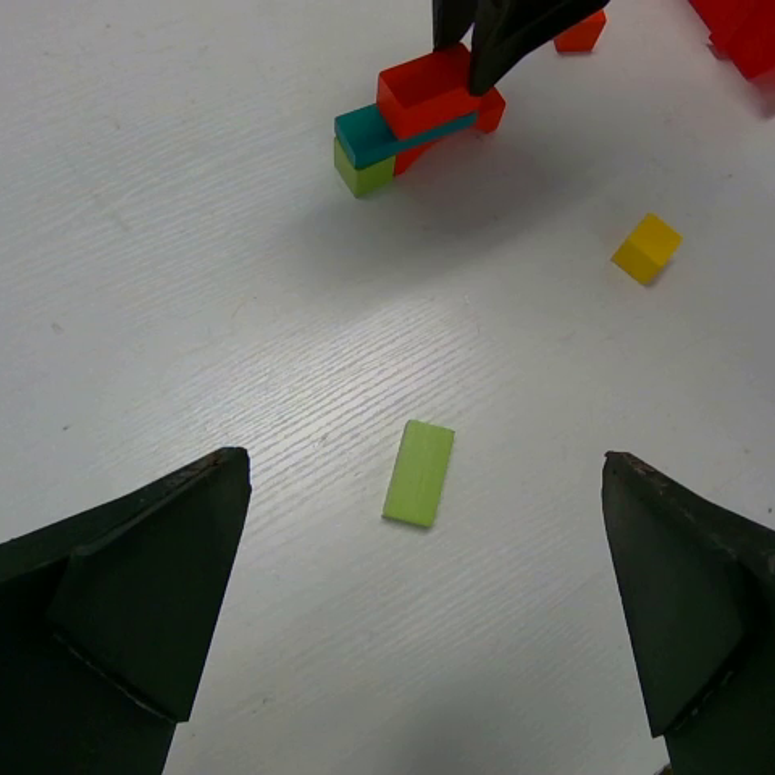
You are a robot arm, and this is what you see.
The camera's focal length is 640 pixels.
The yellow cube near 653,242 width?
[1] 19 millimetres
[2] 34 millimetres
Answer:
2
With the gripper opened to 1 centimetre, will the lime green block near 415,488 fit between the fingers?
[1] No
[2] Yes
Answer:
1
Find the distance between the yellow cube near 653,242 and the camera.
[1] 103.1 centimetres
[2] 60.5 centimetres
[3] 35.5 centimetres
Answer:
3
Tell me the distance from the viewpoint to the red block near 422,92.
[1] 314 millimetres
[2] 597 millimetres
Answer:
1
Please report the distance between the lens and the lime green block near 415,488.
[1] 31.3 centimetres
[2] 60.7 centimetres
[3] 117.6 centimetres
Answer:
1
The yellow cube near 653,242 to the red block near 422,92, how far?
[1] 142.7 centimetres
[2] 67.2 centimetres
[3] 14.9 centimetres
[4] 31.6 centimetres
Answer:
3
